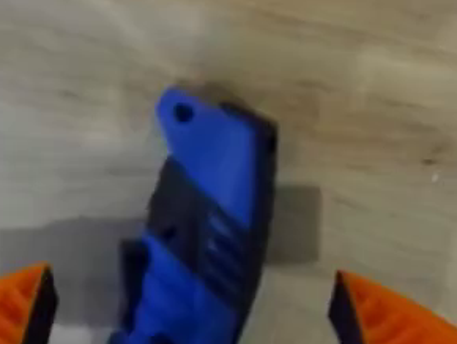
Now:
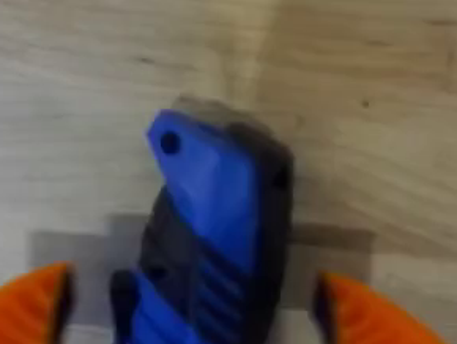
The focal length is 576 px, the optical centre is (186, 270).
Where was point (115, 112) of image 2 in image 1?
[40, 136]
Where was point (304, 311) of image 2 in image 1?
hidden
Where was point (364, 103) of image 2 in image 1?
hidden
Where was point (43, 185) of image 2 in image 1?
out of view
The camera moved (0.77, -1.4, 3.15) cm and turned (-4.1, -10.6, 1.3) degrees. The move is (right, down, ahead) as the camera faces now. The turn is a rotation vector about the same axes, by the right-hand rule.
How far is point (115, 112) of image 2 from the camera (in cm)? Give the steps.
Match in image 1: (40, 136)
Lens distortion: small
With the camera's turn undone = (40, 136) rotated by (4.1, 10.6, -1.3) degrees = (144, 98)
Shift in x = 144 - 115 = 29 px
Pixels from centre = 144 - 186 = -42 px
Depth = (focal length * move right - pixels from centre * move ahead) / shift = (576 * 0.77 - (-42) * 3.15) / 29 = (443.52 - (-132.3)) / 29 = 575.82 / 29 = 19.9 cm
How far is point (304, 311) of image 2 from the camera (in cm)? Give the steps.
Match in image 1: hidden, so can't triangulate
Estimated depth ~ 22.3 cm
